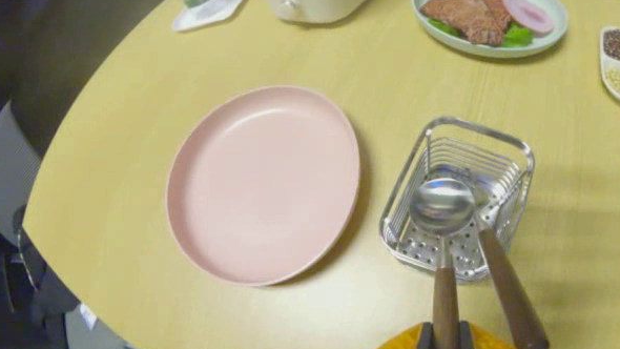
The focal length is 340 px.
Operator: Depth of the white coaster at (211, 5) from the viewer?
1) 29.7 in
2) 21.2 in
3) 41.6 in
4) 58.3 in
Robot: 2)
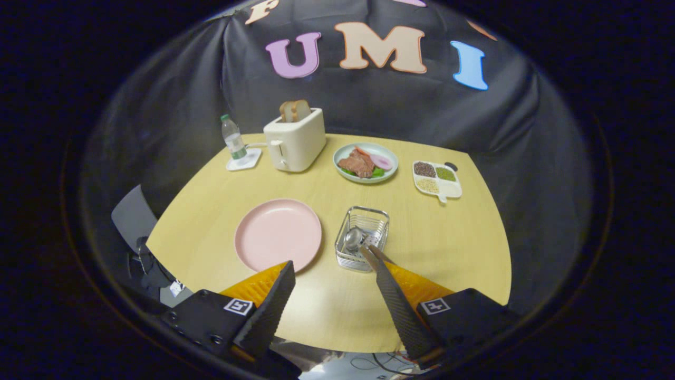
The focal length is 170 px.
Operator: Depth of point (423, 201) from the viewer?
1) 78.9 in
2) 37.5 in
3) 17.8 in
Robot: 3)
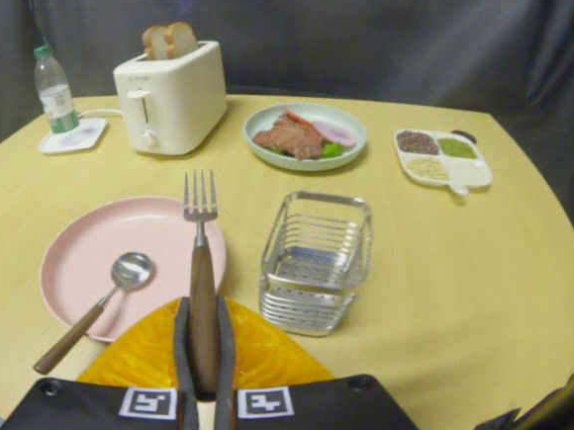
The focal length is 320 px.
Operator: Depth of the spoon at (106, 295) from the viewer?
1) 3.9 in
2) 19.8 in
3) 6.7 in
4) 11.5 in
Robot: 4)
